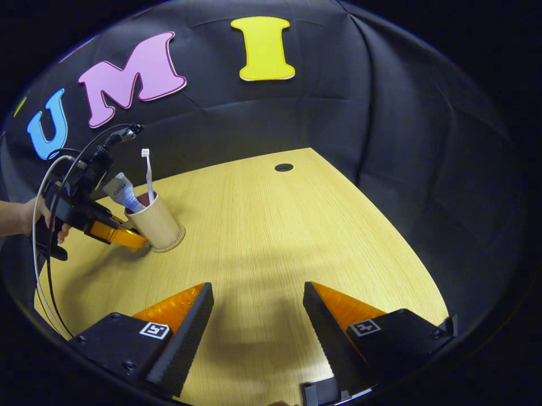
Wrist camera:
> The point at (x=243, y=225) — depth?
It's about 32.6 centimetres away.
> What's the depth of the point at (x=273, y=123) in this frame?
Estimated at 53.6 centimetres.
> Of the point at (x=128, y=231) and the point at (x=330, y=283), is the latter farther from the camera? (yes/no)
No
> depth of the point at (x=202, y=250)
I'd estimate 27.8 centimetres.
